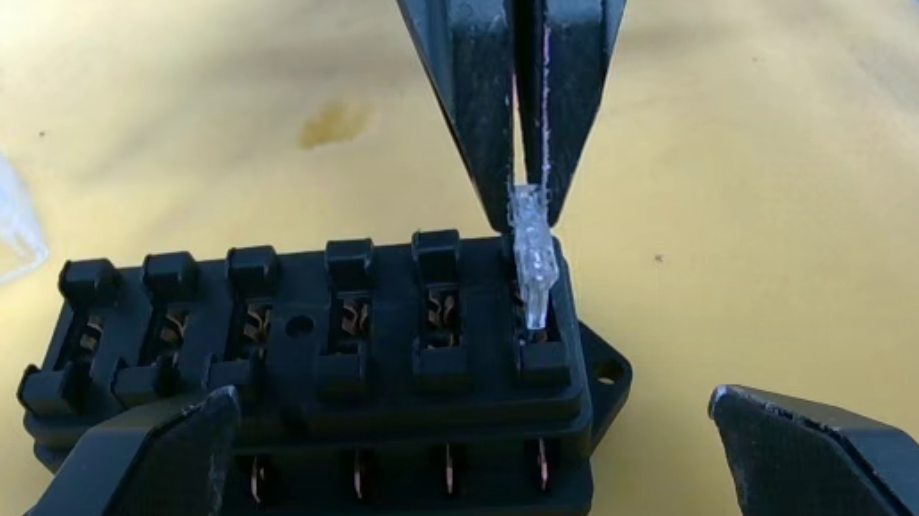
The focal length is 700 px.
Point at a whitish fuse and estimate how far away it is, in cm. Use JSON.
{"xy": [533, 267], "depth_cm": 9.3}
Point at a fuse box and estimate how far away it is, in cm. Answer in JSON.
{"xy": [323, 383], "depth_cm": 9.9}
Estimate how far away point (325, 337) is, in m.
0.108
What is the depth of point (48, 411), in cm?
10.4
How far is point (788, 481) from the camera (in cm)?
8.1
